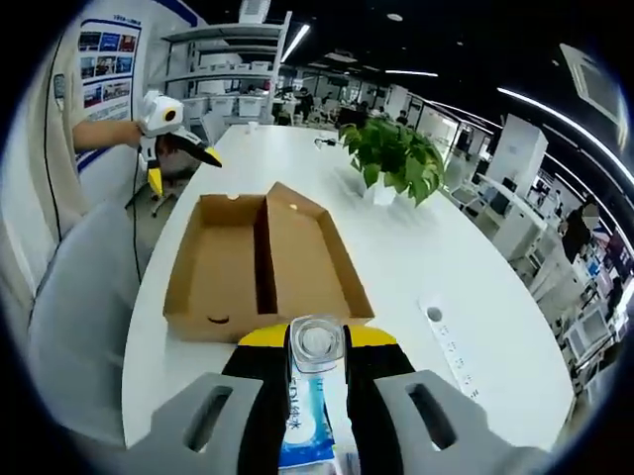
The potted green plant @ column 391, row 158 has a depth from the camera of 56.0 centimetres.
distance from the open brown cardboard shoe box @ column 268, row 262 to the potted green plant @ column 391, row 158 is roughly 46.1 centimetres
Checking the open brown cardboard shoe box @ column 268, row 262 against the spot at column 382, row 210, the one with less depth is the open brown cardboard shoe box @ column 268, row 262.
Seen from the camera, the spot at column 158, row 287 lies at a depth of 30.4 centimetres.
